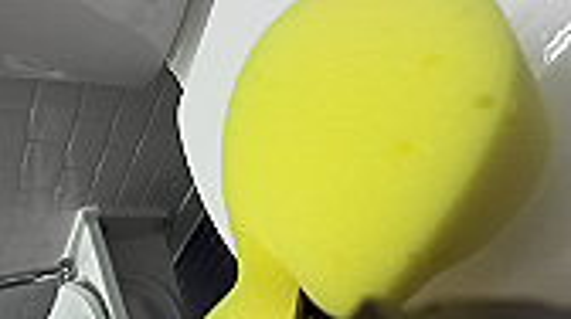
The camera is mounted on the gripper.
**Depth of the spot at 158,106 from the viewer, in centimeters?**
77.5 cm or so.

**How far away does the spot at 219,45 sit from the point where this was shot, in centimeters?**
That's 34.0 cm.

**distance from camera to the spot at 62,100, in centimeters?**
63.9 cm or so.

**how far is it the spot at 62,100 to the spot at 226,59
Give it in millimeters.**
Straight line: 511 mm.

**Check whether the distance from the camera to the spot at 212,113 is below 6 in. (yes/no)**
no

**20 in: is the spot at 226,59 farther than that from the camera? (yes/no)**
no

